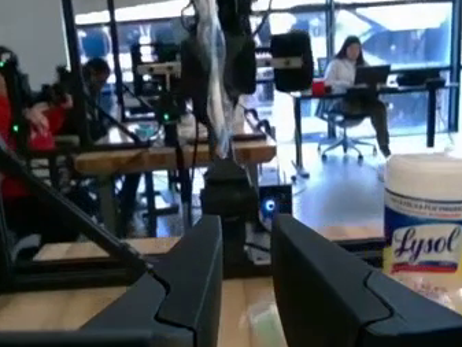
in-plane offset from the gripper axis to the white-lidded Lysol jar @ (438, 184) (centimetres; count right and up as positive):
20.9, -11.7
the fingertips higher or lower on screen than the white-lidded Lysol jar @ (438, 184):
lower
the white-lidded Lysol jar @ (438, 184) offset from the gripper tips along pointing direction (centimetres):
30.0
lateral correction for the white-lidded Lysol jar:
right
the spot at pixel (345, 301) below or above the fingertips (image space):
below
